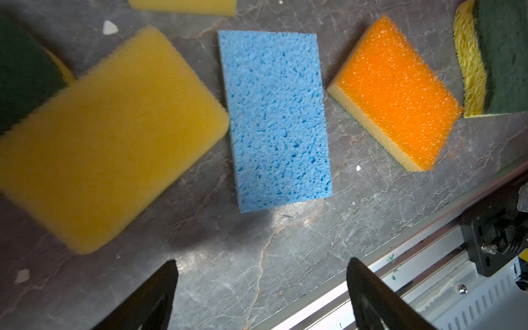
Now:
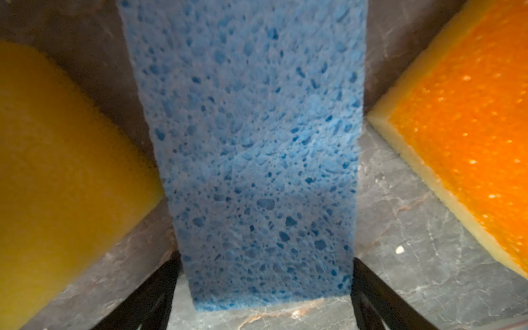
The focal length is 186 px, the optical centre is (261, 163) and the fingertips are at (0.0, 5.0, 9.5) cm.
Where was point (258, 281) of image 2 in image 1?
[281, 185]
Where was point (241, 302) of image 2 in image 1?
[271, 201]
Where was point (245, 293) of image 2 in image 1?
[273, 194]
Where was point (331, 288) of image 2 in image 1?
[321, 190]
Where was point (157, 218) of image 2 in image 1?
[219, 151]
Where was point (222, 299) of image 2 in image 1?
[259, 200]
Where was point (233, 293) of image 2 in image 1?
[266, 194]
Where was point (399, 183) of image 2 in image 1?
[348, 126]
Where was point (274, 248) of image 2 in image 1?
[288, 162]
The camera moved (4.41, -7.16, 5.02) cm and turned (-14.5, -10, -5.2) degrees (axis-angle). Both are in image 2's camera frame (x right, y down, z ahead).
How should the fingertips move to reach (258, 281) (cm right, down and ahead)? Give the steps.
Same point in image 1: (281, 185)
Lens distortion: small
Corrected for the turn = (281, 185) rotated by (14.5, 10, 5.2) degrees = (315, 141)
Shift in y = 141 - 281 = -140 px
Pixels from centre = 141 - 163 = -22 px
Depth = (focal length × move down - pixels from centre × move ahead) / shift = (186 × (-7.16) - (-22) × 5.02) / (-140) = (-1331.76 - (-110.44)) / (-140) = -1221.32 / (-140) = 8.7 cm
Right of the camera ≈ -0.2 cm
Down from the camera ≈ 5.2 cm
Offset = (right, down, depth) - fingertips = (-0.2, 5.2, 8.7) - (0.0, 5.0, 9.5) = (-0.2, 0.2, -0.8) cm
Between the fingers? yes
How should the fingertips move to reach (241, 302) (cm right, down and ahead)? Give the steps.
Same point in image 1: (271, 201)
Lens distortion: small
Corrected for the turn = (271, 201) rotated by (14.5, 10, 5.2) degrees = (302, 156)
Shift in y = 156 - 302 = -146 px
Pixels from centre = 156 - 163 = -7 px
Depth = (focal length × move down - pixels from centre × move ahead) / shift = (186 × (-7.16) - (-7) × 5.02) / (-146) = (-1331.76 - (-35.14)) / (-146) = -1296.62 / (-146) = 8.9 cm
Right of the camera ≈ -1.0 cm
Down from the camera ≈ 6.2 cm
Offset = (right, down, depth) - fingertips = (-1.0, 6.2, 8.9) - (0.0, 5.0, 9.5) = (-1.0, 1.2, -0.6) cm
Between the fingers? yes
